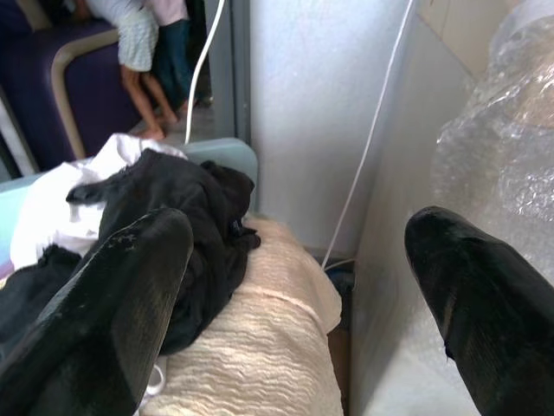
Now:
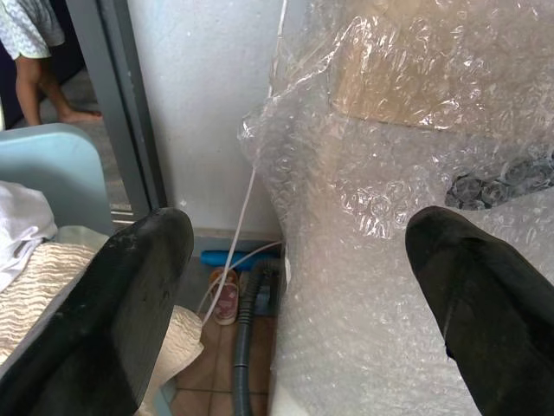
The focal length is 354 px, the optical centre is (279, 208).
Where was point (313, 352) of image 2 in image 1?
hidden
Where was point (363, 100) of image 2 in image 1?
[538, 114]
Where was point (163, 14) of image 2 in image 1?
[275, 56]
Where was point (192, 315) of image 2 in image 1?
[335, 290]
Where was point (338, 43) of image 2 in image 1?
[522, 81]
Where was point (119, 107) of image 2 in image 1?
[230, 133]
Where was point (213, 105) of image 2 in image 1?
[307, 132]
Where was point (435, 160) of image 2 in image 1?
out of view
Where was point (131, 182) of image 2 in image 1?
hidden
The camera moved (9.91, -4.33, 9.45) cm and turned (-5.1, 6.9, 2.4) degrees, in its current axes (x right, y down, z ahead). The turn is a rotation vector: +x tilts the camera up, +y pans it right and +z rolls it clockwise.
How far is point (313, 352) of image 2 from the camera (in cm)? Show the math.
Same point in image 1: hidden, so can't triangulate
Estimated depth: about 25.0 cm
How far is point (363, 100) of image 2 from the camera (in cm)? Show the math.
Same point in image 1: (538, 114)
Lens distortion: small
Without the rotation = (538, 114) rotated by (5.1, -6.9, -2.4) degrees = (479, 78)
Disparity in x = 479 - 363 = 116 px
Pixels from centre = 479 - 279 = 200 px
Depth = (focal length * move right - pixels from centre * move ahead) / disparity = (354 * 9.91 - 200 * 9.45) / 116 = (3508.14 - 1890) / 116 = 1618.14 / 116 = 13.9 cm
